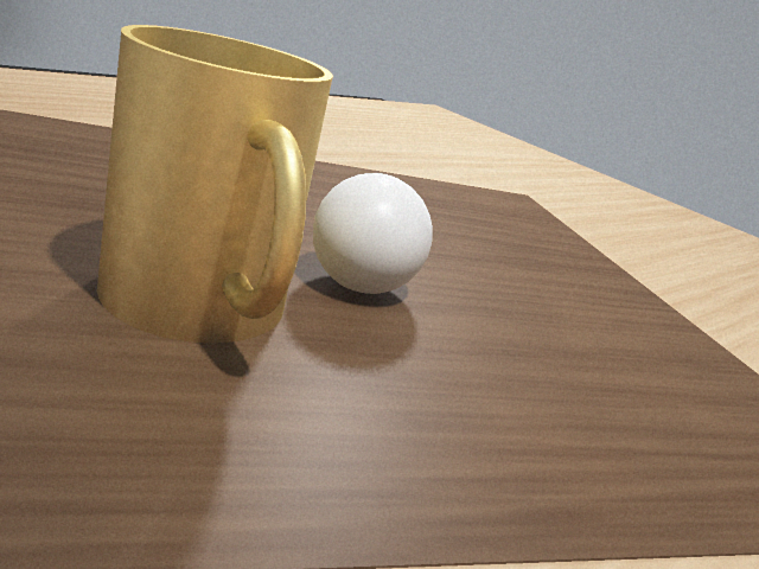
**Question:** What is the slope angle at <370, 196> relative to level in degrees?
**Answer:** ~37°

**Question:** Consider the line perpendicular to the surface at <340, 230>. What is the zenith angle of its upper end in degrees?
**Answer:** ~77°

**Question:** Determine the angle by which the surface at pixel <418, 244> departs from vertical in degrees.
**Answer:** ~13°

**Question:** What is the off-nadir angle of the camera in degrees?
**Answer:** ~67°

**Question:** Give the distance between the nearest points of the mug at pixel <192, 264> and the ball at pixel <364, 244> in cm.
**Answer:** ~1.8 cm

